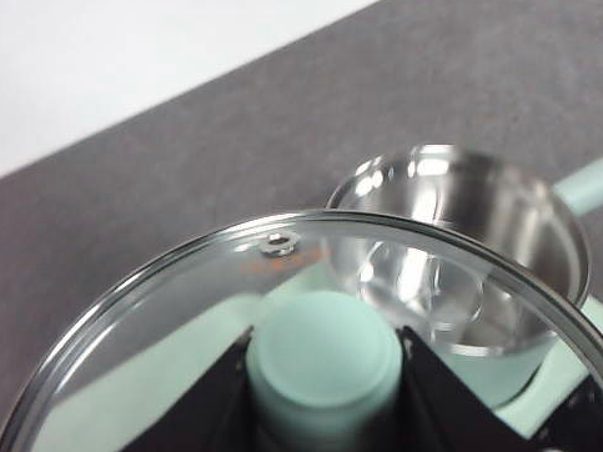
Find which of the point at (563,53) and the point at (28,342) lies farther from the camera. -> point at (563,53)
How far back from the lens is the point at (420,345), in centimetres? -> 11.0
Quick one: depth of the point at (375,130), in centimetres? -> 61.4
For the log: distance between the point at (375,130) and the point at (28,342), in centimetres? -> 38.7
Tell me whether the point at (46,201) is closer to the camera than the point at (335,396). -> no
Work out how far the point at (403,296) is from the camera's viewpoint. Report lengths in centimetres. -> 18.4
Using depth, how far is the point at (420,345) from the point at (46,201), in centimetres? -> 53.2
